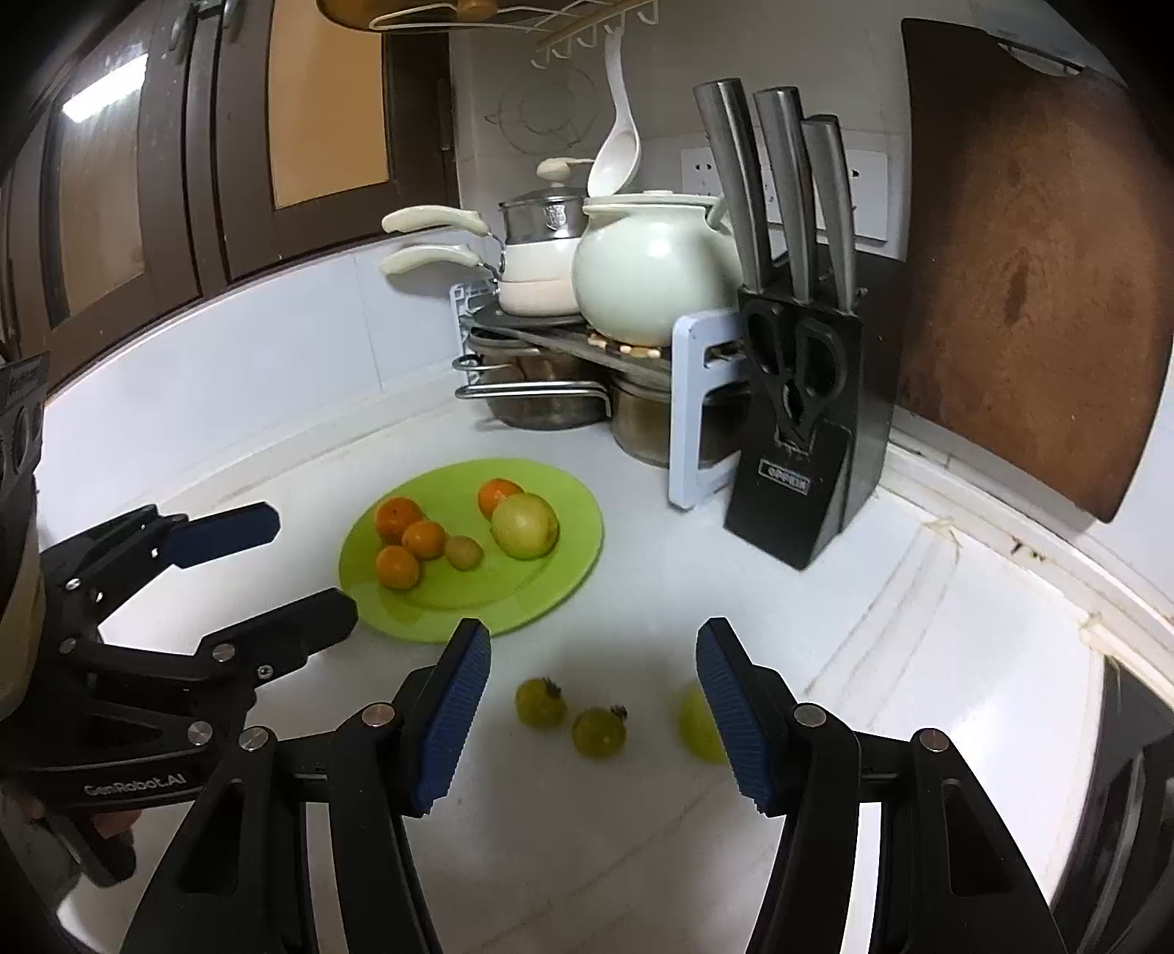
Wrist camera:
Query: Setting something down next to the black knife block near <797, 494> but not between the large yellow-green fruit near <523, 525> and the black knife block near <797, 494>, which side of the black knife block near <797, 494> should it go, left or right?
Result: right
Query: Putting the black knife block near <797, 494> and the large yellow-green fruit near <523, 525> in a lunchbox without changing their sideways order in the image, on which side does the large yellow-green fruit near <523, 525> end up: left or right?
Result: left
